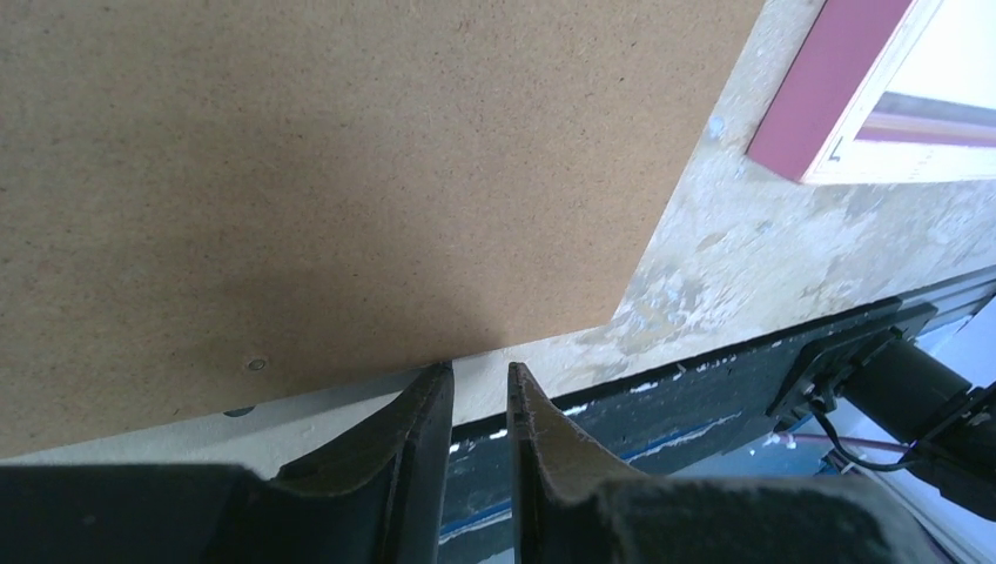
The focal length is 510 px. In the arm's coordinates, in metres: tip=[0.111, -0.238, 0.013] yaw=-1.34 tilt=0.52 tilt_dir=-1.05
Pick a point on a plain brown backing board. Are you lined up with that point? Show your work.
Plain brown backing board: pixel (334, 188)
Going straight down, the gripper lands at: (471, 358)
Offset right in the image: about -0.030 m
Offset up in the image: about 0.067 m
Image right, in the arm's axes = (cos(yaw), sin(yaw)) = (cos(-1.34), sin(-1.34)) = (0.229, -0.973)
Image up, in the arm's axes = (-sin(yaw), cos(yaw)) = (0.973, 0.229)
Move = offset right * image right + offset up * image up = -0.030 * (0.229, -0.973) + 0.067 * (0.973, 0.229) = (0.058, 0.045) m
Target = tip + move = (0.111, -0.238) + (0.058, 0.045) = (0.169, -0.193) m
Length of the move = sqrt(0.058^2 + 0.045^2) = 0.073 m
Lined up (within 0.02 m)? 0.073 >= 0.02, so no
